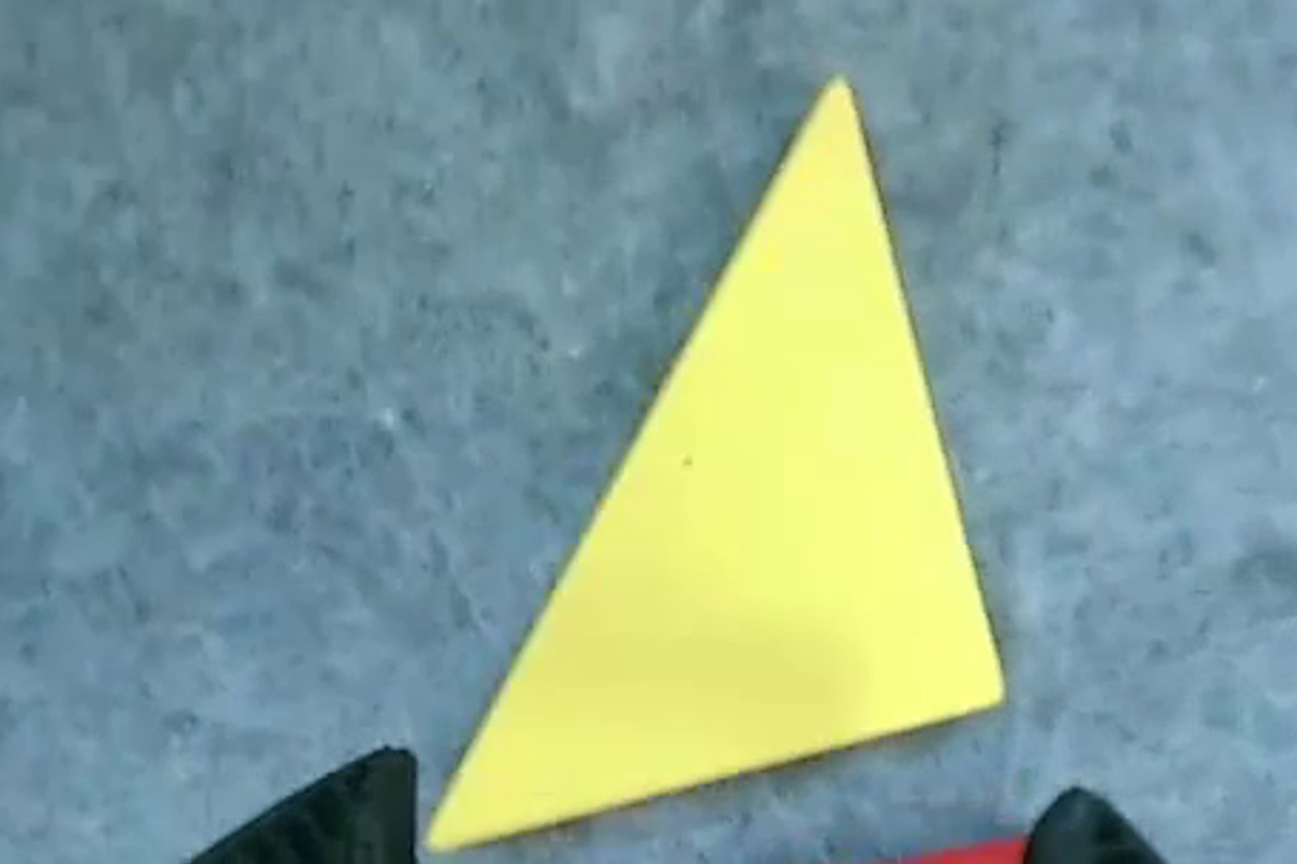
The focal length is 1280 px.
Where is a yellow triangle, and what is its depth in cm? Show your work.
Pixel: (765, 603)
Endpoints: (627, 458), (996, 657)
Span in the image = sqrt((996 - 627)**2 + (657 - 458)**2) = 419 px
Actual span ~ 4.6 cm
Depth = focal length * actual span / span in the image = 1280 * 4.6 / 419 = 14.1 cm
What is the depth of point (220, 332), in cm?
14.9
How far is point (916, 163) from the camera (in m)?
0.14
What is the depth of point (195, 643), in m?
0.16
